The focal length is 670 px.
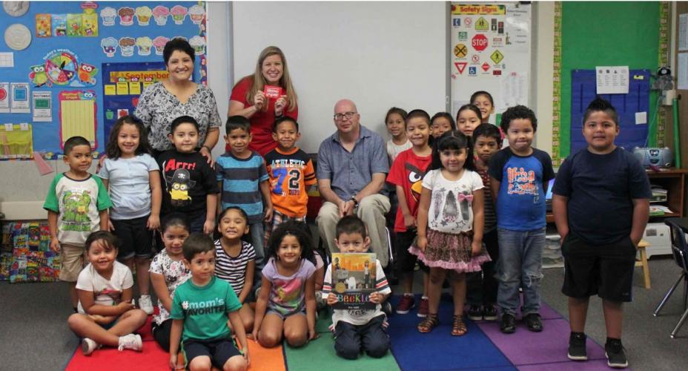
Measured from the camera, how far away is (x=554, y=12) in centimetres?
533

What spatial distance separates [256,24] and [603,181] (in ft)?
8.86

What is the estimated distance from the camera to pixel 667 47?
18.2 ft

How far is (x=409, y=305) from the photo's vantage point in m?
4.13

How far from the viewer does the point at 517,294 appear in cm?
375

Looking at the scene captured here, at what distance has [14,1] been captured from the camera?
4.69 metres

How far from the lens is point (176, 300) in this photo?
10.3 ft

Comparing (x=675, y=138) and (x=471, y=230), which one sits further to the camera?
(x=675, y=138)

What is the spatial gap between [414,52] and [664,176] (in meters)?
2.26

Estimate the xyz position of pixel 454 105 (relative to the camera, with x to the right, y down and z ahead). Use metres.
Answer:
(0.86, -0.62, 5.21)

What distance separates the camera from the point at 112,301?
3.61 m

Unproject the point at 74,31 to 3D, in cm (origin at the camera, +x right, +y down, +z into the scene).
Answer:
(-191, -109, 473)

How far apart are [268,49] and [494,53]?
1880mm

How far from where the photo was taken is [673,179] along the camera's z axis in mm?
5422

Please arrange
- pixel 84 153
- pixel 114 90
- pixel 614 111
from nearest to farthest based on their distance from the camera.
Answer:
pixel 614 111
pixel 84 153
pixel 114 90

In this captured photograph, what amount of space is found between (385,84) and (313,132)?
636mm

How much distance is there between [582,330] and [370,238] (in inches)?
52.1

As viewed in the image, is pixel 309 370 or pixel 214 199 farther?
pixel 214 199

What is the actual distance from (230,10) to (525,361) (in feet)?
10.1

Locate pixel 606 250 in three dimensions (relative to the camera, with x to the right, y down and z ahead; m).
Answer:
(1.23, 0.30, 3.14)

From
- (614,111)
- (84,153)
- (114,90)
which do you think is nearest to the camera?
(614,111)

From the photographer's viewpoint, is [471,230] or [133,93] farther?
[133,93]

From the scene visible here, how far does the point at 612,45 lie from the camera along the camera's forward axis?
548cm
